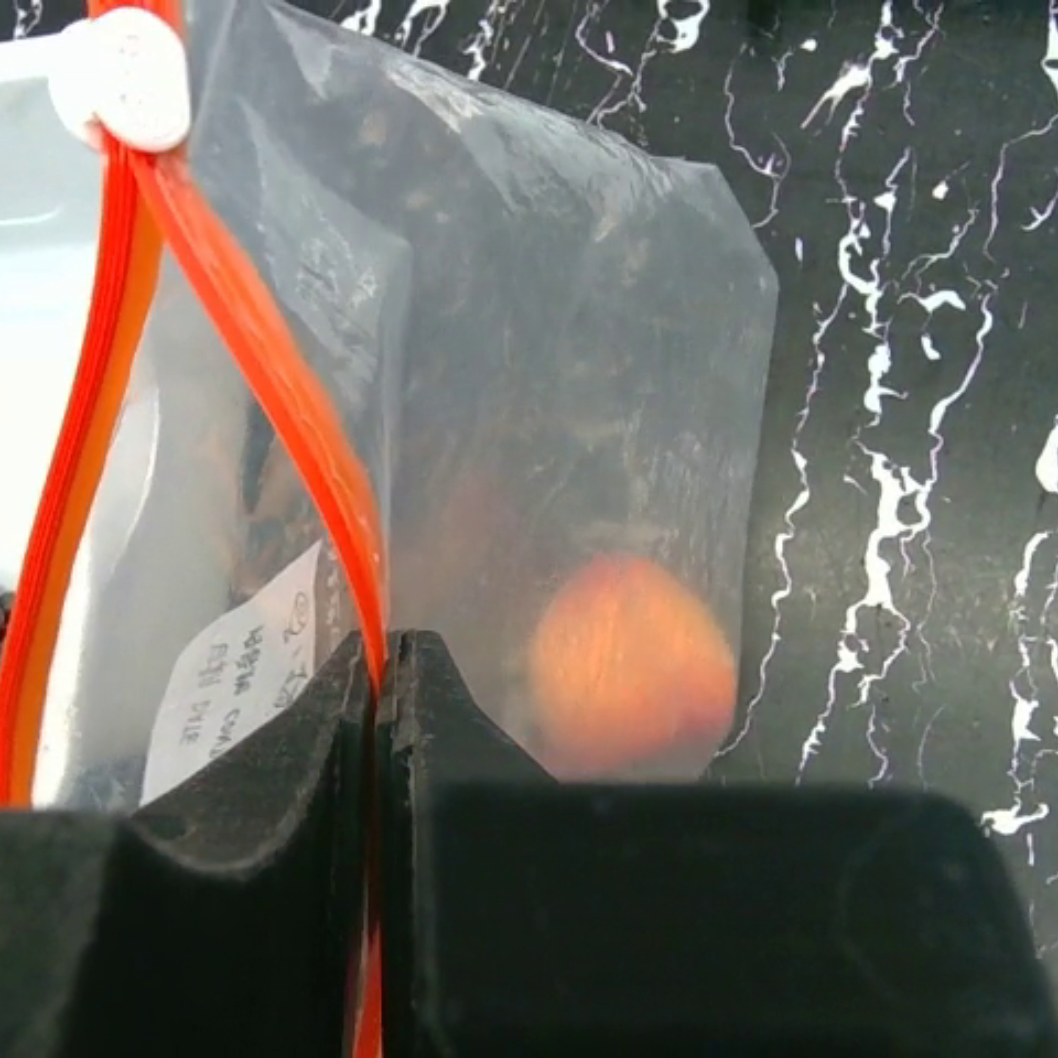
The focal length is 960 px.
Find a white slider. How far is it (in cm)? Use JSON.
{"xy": [120, 78], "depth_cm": 11.0}
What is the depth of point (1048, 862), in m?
0.352
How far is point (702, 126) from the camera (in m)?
0.431
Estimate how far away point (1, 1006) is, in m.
0.031
